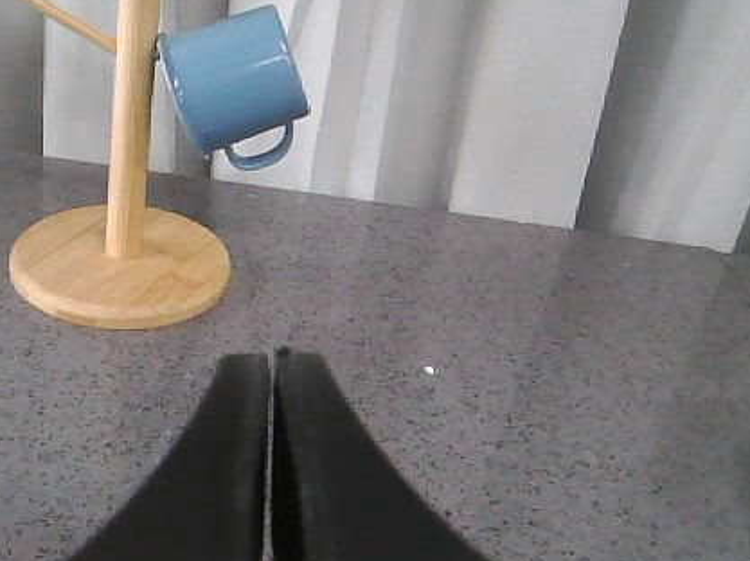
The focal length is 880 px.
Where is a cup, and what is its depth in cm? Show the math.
Position in the image: (231, 72)
Edges: (179, 111), (297, 75)
Size in pixels = √((297 − 179)² + (111 − 75)²) = 123 px
Real size ≈ 6.6 cm
Depth = focal length × real size / size in pixels = 880 × 6.6 / 123 = 47.2 cm
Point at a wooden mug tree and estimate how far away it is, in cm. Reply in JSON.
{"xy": [119, 265], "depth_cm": 52.3}
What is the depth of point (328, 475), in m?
0.08
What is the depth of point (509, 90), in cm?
63.3
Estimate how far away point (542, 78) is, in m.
0.62
